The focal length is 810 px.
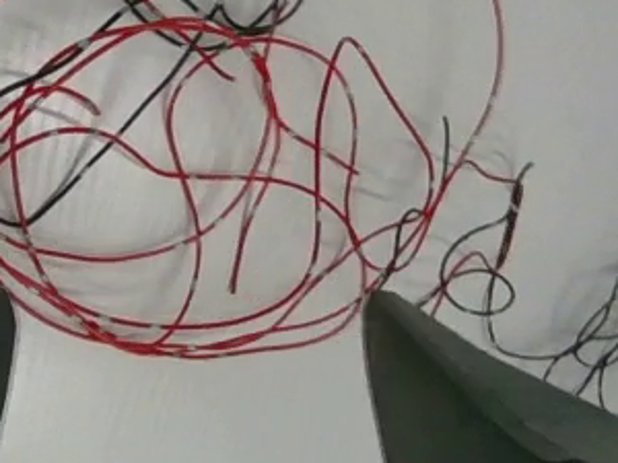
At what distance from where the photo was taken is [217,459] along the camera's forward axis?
0.928 ft

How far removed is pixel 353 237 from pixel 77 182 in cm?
11.1

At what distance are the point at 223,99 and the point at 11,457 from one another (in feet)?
0.415

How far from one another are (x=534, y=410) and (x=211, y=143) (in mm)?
172

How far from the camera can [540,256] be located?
0.373 m

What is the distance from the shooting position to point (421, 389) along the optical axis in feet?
0.374

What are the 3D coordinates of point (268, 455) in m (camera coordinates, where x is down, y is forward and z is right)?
(0.083, 0.298, -0.017)

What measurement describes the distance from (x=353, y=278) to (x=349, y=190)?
3.5 cm

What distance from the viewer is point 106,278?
9.33 inches

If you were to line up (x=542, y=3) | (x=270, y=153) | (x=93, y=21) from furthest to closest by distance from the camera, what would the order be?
(x=542, y=3) > (x=270, y=153) > (x=93, y=21)

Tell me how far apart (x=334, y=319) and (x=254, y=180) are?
0.228 ft

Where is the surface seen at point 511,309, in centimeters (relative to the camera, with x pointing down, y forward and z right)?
(3.5, 36.9, 8.6)

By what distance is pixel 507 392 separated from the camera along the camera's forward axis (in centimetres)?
9.8

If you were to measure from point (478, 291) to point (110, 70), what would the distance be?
19.4 centimetres

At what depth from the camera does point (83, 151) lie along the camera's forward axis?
0.727 feet

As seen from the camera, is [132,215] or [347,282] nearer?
[132,215]

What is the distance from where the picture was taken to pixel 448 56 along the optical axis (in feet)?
1.000

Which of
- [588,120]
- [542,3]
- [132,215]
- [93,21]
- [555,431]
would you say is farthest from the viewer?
[588,120]

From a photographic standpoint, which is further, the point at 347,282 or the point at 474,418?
the point at 347,282

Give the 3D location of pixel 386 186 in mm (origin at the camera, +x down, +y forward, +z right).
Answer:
(-16, 301, 26)

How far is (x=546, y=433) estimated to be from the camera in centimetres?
8.5

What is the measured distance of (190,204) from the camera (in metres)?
0.249

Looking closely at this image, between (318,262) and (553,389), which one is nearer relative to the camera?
(553,389)
